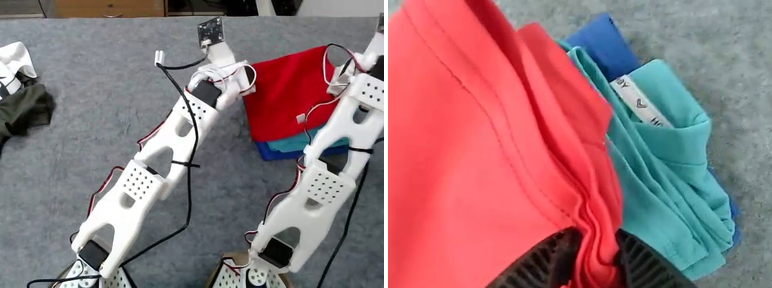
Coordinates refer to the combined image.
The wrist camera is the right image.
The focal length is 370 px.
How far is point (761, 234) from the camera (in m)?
0.241
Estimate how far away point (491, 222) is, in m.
0.155
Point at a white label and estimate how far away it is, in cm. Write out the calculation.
Position in the image: (635, 99)
Endpoints: (618, 79), (660, 127)
Size in the image = sqrt((660 - 618)^2 + (127 - 79)^2) = 64 px
True size ≈ 3.4 cm
Distance from the camera = focal length * true size / size in the image = 370 * 3.4 / 64 = 19.7 cm
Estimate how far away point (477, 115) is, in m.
0.150
